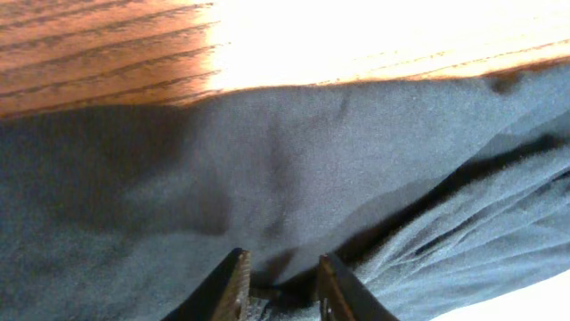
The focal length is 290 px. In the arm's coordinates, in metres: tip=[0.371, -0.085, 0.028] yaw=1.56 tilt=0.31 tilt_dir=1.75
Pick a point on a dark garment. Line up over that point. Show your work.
Dark garment: at (404, 174)
Where the gripper would land: (264, 219)
Offset right in the picture ≈ 0.064 m
Offset up in the picture ≈ 0.013 m
Picture right, in the arm's axes = (cos(yaw), sin(yaw)) = (cos(1.56), sin(1.56)) = (0.011, 1.000)
Picture up, in the arm's axes = (-sin(yaw), cos(yaw)) = (-1.000, 0.011)
Move = offset right × picture right + offset up × picture up = 0.064 × (0.011, 1.000) + 0.013 × (-1.000, 0.011) = (-0.012, 0.064) m
Target = tip + move = (0.371, -0.085) + (-0.012, 0.064) = (0.359, -0.021) m
Distance to move = √((-0.012)² + 0.064²) = 0.065 m
Lined up before moving (within 0.02 m)? 0.065 ≥ 0.02, so no
